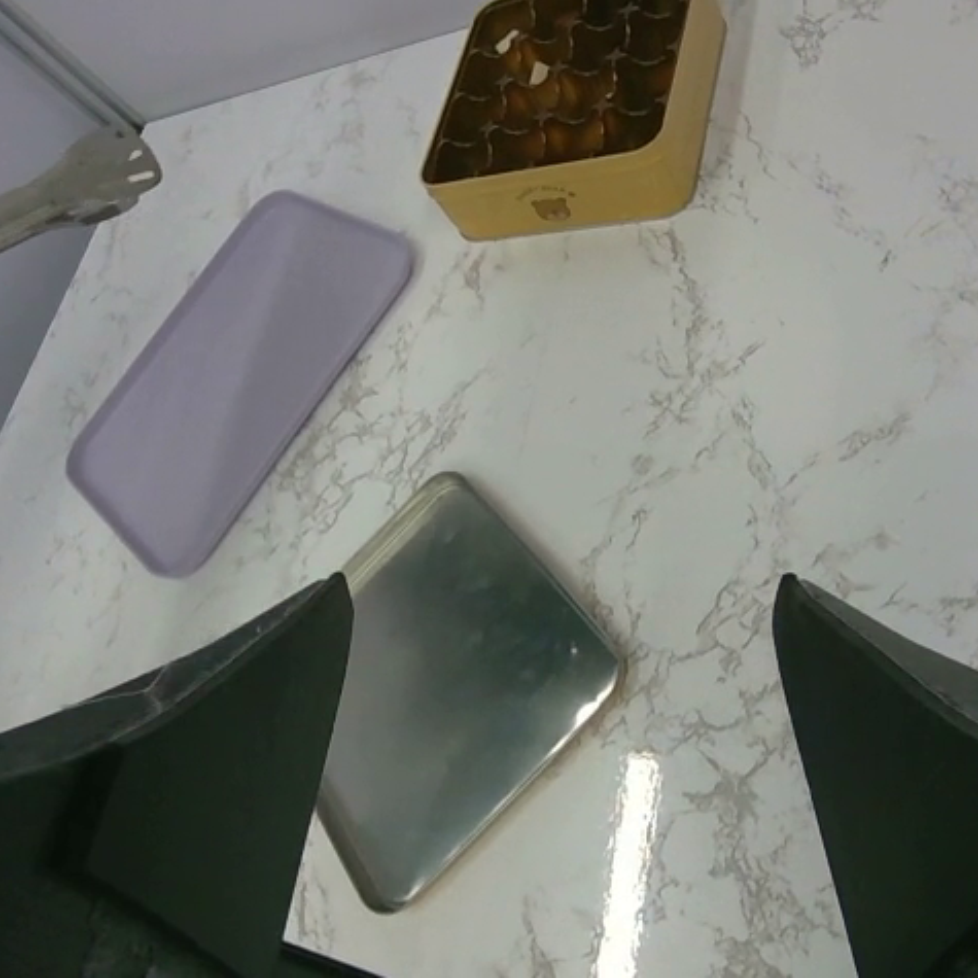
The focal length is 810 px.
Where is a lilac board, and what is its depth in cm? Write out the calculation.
Pixel: (231, 375)
Opposite edges: (118, 531), (347, 214)
Size in the image = sqrt((347 - 118)**2 + (531 - 214)**2) = 391 px
Physical size ~ 31.1 cm
Depth = focal length * physical size / size in the image = 810 * 31.1 / 391 = 64.4 cm
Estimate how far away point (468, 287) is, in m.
0.570
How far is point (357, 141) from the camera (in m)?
0.704
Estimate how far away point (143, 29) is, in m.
0.798
